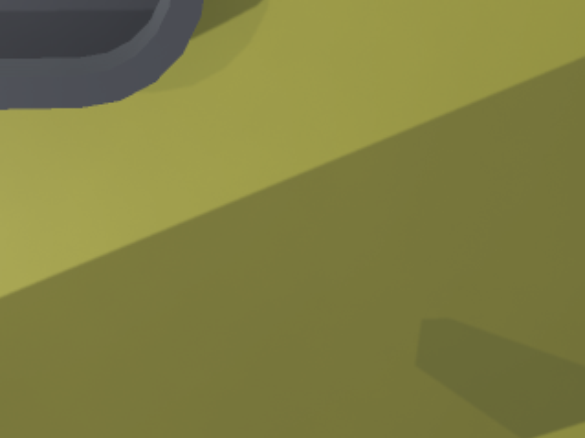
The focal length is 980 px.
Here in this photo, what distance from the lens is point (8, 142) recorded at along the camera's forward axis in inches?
10.13

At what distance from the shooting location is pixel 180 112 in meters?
0.264

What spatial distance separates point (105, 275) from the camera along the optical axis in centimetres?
27.4

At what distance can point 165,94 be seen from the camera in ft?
0.858

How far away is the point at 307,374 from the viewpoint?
29.6cm

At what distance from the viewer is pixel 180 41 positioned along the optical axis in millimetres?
226
